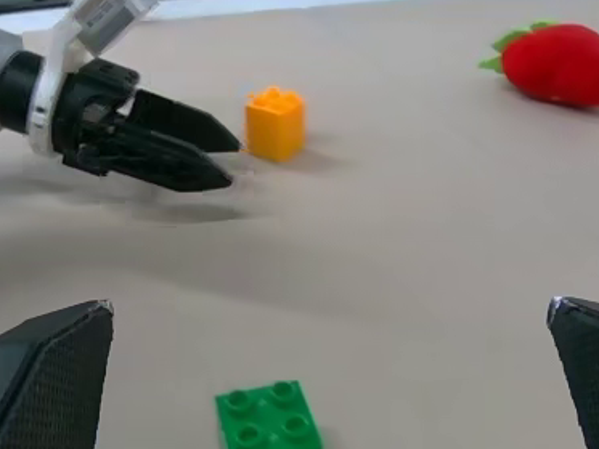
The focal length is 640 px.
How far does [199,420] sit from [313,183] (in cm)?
20.3

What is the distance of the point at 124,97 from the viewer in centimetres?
36.0

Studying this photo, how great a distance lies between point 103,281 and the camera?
1.061 ft

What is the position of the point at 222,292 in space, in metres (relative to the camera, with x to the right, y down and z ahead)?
(-0.039, 0.034, 0.316)

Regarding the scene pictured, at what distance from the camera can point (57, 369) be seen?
0.075m

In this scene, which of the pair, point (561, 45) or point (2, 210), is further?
point (561, 45)

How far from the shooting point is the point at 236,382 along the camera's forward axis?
0.263m

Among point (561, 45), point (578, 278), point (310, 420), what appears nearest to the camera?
point (310, 420)

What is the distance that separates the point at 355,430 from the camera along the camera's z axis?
245mm

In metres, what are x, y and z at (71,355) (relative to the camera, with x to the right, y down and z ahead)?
(-0.029, 0.017, 0.080)

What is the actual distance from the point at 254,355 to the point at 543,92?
369 mm

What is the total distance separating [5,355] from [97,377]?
20 millimetres

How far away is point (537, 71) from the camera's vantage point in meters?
0.521

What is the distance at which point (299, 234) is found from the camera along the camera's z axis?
0.362 meters

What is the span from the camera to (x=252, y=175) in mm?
424

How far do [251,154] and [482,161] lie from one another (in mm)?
160

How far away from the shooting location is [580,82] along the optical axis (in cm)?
50.7

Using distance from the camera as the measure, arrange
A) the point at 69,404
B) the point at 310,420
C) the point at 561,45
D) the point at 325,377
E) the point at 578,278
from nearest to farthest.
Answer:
the point at 69,404, the point at 310,420, the point at 325,377, the point at 578,278, the point at 561,45

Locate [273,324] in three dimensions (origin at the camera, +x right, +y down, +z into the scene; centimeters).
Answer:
(-1.2, 4.7, 29.6)

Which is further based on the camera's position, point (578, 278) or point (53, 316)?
point (578, 278)

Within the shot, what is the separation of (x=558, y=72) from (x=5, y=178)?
42.0 centimetres

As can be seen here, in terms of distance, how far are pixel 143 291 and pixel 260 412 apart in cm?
13.1

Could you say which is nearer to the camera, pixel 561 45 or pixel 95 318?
pixel 95 318
